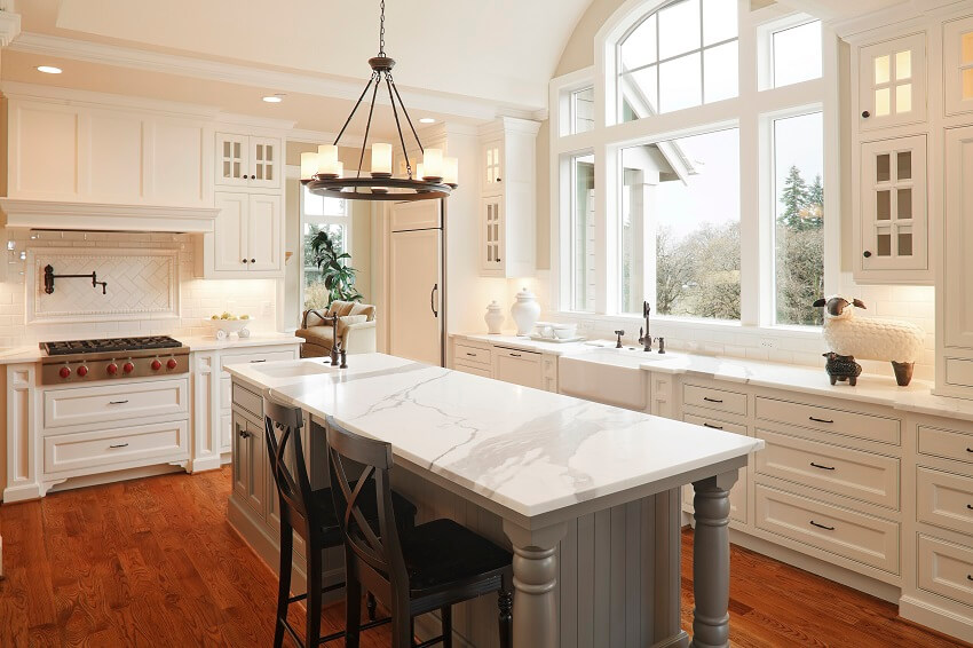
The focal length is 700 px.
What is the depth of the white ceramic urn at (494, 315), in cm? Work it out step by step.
Edges: (494, 300), (494, 334)
True span ≈ 30.2 cm
Apparent span = 334 - 300 = 34 px
Depth = focal length · true span / apparent span = 700 · 30.2 / 34 = 621.8 cm
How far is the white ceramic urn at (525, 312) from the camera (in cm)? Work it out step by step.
Edges: (518, 291), (531, 332)
True span ≈ 36.1 cm
Apparent span = √((531 - 518)² + (332 - 291)²) = 43 px
Depth = focal length · true span / apparent span = 700 · 36.1 / 43 = 587.7 cm
